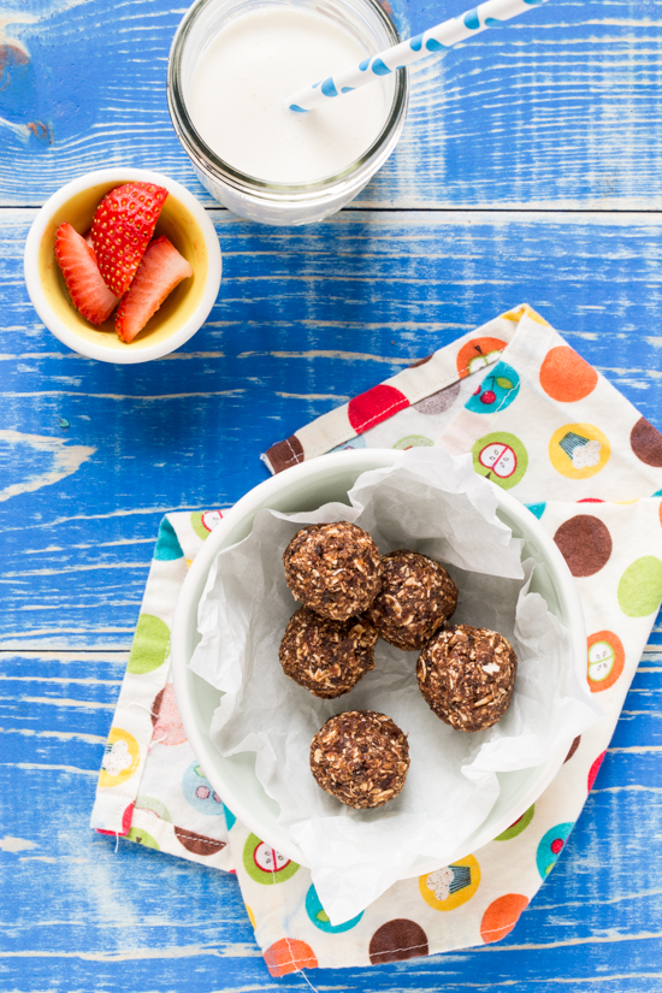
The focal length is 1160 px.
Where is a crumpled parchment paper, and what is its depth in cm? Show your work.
Position in the image: (436, 749)
Opposite edges: (338, 922), (436, 449)
Size in pixels = √((436 − 338)² + (922 − 449)²) = 483 px
True size ≈ 17.1 cm
Depth = focal length × true size / size in pixels = 1160 × 17.1 / 483 = 41.1 cm
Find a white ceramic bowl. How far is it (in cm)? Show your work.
Position in the image: (207, 698)
Opposite edges: (175, 658), (583, 622)
Size in pixels = √((583 − 175)² + (658 − 622)²) = 410 px
True size ≈ 14.1 cm
Depth = focal length × true size / size in pixels = 1160 × 14.1 / 410 = 39.9 cm
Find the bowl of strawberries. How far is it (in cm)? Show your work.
Position in the image: (123, 265)
Opposite edges: (43, 207), (202, 323)
Size in pixels = √((202 − 43)² + (323 − 207)²) = 197 px
True size ≈ 7.3 cm
Depth = focal length × true size / size in pixels = 1160 × 7.3 / 197 = 43.0 cm
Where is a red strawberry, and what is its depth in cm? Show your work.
Position in the image: (125, 231)
Opposite edges: (108, 288), (140, 183)
Size in pixels = √((140 − 108)² + (288 − 183)²) = 110 px
True size ≈ 4.0 cm
Depth = focal length × true size / size in pixels = 1160 × 4.0 / 110 = 42.2 cm
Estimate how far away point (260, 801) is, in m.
0.409
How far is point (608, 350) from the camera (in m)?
0.470
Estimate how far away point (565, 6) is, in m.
0.466
